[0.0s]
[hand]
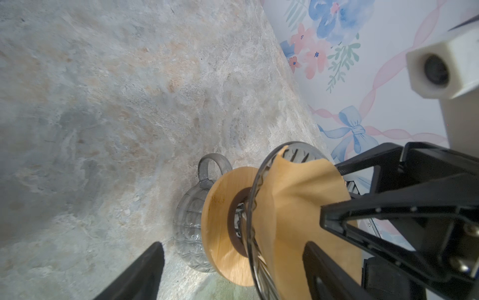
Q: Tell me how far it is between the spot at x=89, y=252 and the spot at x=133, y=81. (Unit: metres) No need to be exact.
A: 0.20
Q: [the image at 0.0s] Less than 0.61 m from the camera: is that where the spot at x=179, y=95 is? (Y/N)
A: Y
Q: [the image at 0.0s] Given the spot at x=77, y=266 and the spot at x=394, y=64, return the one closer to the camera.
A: spot at x=77, y=266
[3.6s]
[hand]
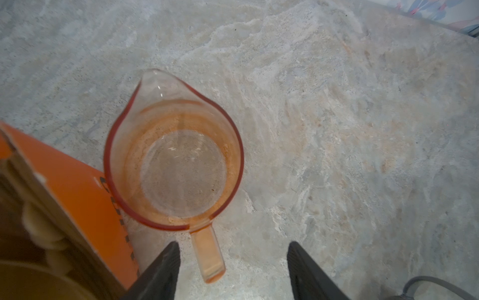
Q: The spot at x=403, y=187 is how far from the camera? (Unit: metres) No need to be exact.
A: 0.25
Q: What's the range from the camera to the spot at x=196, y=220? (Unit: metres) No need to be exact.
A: 0.17
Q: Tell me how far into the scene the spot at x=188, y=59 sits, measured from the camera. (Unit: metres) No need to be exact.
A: 0.20
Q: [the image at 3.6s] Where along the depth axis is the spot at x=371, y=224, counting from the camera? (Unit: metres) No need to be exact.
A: 0.22
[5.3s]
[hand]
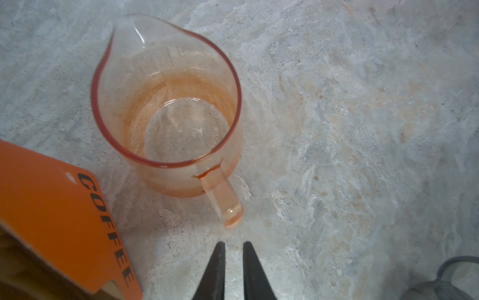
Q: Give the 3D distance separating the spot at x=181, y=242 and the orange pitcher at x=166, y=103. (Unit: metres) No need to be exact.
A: 0.13
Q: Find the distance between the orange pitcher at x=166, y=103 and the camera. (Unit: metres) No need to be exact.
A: 0.18
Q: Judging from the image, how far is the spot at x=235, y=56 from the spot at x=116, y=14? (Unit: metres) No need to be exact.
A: 0.14
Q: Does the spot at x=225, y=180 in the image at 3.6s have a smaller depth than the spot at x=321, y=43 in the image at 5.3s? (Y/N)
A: Y
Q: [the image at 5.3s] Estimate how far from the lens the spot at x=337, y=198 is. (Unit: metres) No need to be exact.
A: 0.18
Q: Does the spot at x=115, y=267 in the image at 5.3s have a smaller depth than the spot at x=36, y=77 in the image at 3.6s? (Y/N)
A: Y
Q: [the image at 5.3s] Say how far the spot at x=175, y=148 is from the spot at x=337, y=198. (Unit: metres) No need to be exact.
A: 0.18
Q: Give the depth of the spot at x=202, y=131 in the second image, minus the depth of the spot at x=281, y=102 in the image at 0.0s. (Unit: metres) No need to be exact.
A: -0.24
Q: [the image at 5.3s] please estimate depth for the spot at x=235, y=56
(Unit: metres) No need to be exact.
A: 0.20
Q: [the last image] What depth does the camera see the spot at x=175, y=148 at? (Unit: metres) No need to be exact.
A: 0.17
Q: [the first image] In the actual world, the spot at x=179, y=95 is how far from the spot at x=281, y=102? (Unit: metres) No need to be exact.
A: 0.27
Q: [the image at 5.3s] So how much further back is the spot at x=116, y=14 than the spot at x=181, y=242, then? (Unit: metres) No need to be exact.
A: 0.04
